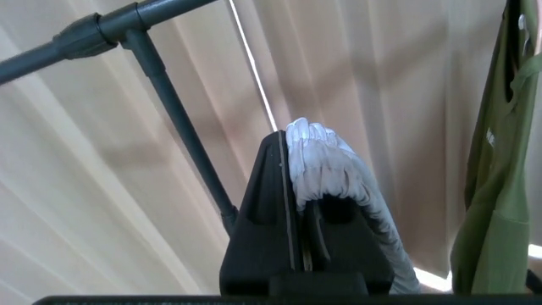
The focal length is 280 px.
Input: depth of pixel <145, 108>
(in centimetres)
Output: Approximately 58.4 cm
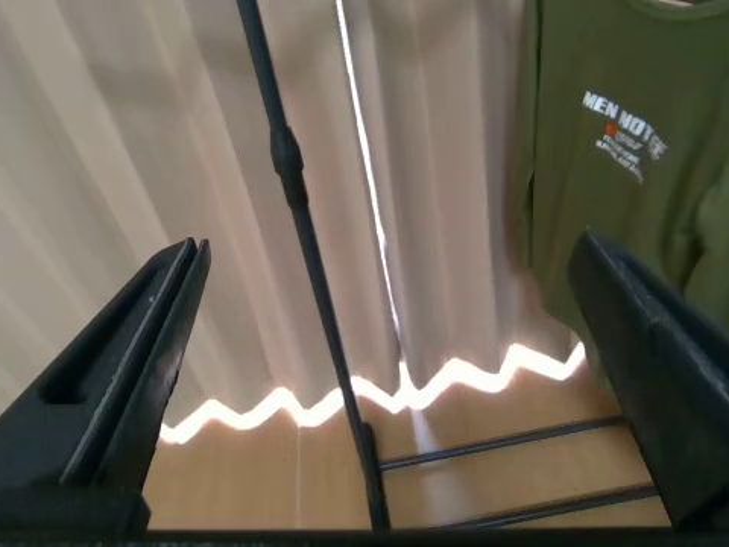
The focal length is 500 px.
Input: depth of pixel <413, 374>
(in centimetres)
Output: Approximately 124.1 cm
